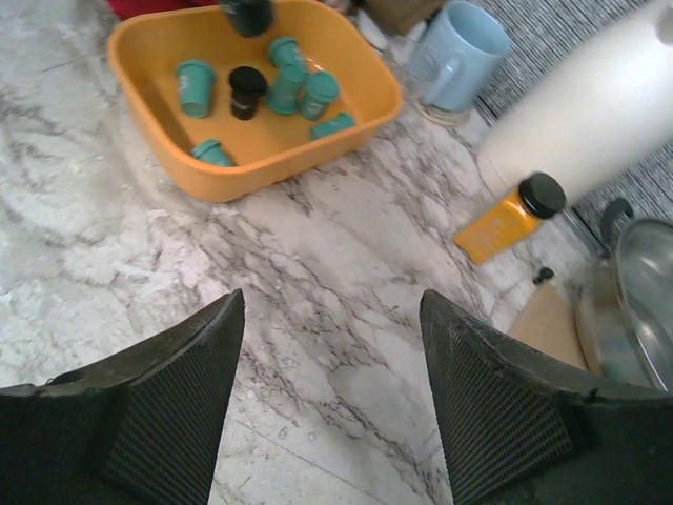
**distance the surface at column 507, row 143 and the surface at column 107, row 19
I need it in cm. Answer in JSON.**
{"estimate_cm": 43}

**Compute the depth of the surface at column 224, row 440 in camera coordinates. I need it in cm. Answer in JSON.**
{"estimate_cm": 28}

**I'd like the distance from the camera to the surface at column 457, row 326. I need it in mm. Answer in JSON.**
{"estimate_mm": 107}

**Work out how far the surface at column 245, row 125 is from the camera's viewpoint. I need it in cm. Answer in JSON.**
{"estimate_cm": 40}

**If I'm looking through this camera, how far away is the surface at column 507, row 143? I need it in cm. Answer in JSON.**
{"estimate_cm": 46}

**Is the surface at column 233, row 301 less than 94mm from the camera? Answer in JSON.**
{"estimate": false}

